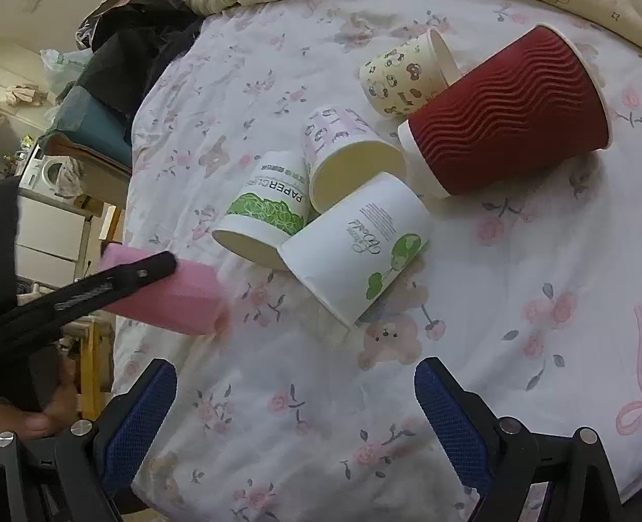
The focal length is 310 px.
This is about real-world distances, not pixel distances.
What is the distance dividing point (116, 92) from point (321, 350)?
2.467 ft

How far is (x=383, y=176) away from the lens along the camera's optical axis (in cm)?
17.9

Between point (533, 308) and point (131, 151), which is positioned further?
point (131, 151)

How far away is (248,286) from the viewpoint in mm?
279

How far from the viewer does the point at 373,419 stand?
0.177 m

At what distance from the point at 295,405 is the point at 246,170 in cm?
24.6

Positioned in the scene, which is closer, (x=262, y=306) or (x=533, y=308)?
(x=533, y=308)

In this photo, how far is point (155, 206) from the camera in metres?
0.401

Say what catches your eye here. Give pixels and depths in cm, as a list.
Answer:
- bed [511,344]: 14.2 cm
- slightly blurred pink block [165,292]: 20.8 cm

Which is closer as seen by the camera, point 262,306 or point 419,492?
point 419,492

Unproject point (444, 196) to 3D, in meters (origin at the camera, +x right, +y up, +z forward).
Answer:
(0.080, 0.042, 0.190)

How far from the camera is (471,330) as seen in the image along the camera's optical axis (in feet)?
0.548

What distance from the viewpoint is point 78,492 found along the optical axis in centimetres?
3.8

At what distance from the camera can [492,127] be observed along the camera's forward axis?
143 millimetres

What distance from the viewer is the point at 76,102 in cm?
45.2

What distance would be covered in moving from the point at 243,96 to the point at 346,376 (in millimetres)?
384

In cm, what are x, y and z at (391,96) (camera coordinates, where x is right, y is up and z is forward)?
(5.6, 12.7, 21.5)

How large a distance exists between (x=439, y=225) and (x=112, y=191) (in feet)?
3.319
